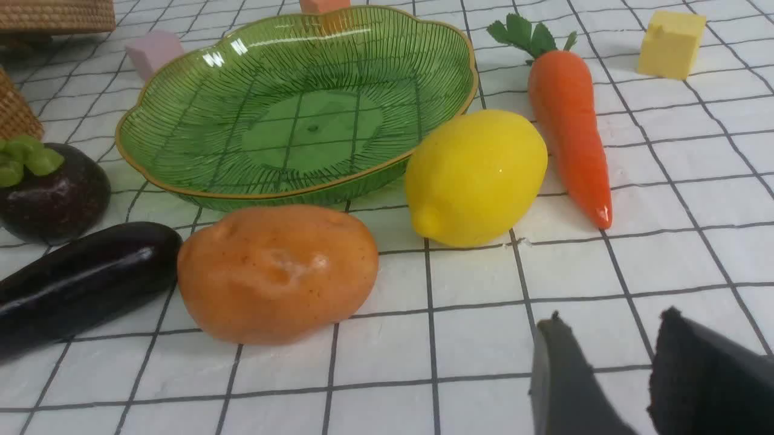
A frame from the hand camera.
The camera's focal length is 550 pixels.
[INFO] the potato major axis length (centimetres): 9.1
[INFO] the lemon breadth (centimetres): 7.6
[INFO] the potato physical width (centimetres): 6.3
